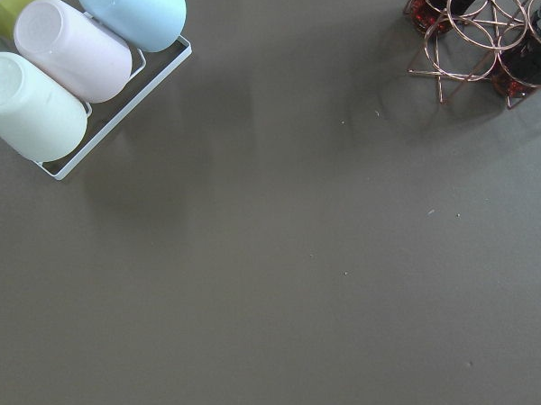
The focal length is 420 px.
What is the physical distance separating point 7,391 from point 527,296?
0.560 meters

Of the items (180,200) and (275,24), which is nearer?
(180,200)

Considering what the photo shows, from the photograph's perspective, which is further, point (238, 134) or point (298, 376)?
point (238, 134)

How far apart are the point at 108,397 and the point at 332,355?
0.231 meters

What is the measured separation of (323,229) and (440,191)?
15.1 centimetres

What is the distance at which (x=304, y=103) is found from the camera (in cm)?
52.0

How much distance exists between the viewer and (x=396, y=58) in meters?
0.546

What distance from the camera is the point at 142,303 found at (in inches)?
17.49

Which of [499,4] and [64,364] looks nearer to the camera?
[64,364]

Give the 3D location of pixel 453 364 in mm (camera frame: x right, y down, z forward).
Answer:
(195, 173, 450)

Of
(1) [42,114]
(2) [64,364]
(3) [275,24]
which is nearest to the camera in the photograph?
(1) [42,114]

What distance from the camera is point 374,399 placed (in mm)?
435

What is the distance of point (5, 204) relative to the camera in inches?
18.18

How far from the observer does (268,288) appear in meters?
0.457

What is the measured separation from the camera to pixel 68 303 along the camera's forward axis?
439 millimetres

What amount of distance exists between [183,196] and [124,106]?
0.129 metres

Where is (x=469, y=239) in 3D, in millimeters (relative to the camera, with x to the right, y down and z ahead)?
(230, 43, 488)

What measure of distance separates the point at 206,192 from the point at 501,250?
34.7 centimetres

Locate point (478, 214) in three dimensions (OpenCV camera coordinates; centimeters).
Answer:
(24.5, 1.4, 49.7)

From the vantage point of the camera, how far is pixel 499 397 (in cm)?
44.4

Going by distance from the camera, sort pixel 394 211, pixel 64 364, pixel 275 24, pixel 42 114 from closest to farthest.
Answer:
pixel 42 114 < pixel 64 364 < pixel 394 211 < pixel 275 24

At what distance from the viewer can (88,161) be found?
0.482 meters

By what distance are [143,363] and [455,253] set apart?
36.2 cm
